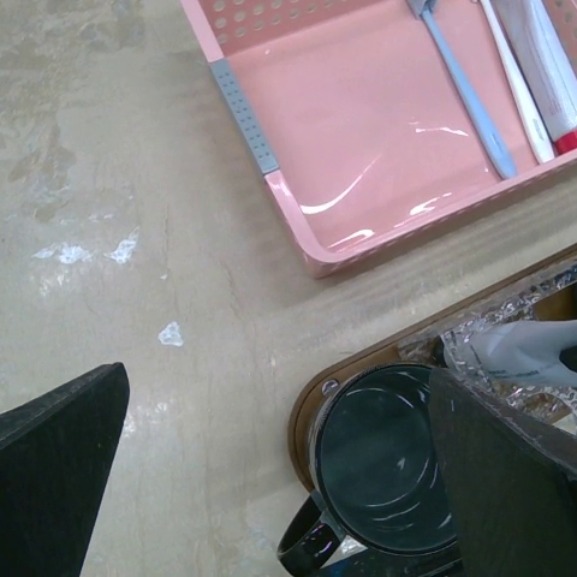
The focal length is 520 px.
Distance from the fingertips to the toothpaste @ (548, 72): thirty-seven centimetres.
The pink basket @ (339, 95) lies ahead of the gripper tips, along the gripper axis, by thirty-one centimetres.
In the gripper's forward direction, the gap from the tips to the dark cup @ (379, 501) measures three centimetres.
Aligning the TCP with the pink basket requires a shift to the right.
